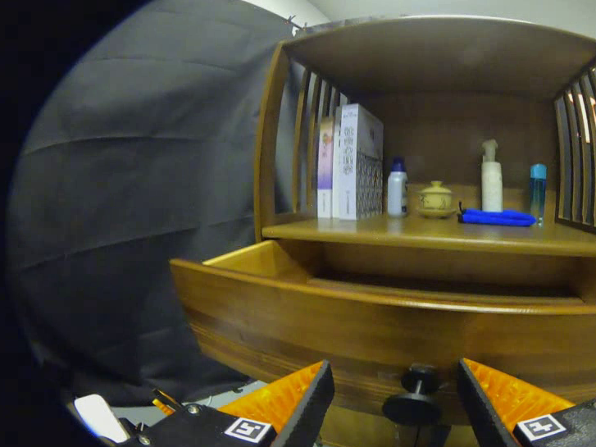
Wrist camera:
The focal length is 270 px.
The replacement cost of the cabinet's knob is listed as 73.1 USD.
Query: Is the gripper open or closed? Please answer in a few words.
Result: The gripper is open.
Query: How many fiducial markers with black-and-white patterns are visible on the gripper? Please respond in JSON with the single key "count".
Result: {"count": 2}
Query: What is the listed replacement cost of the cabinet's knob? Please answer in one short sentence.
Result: The listed replacement cost of the knob is 73.1 USD.
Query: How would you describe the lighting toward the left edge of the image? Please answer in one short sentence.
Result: The left edge is very dark, with a black, curved vignette.
Query: Say which is nearer to the lens: pixel (388, 89) or pixel (416, 337). Reply in plain English.
Result: Pixel (388, 89) and pixel (416, 337) differ in depth, and the closer of them is pixel (416, 337).
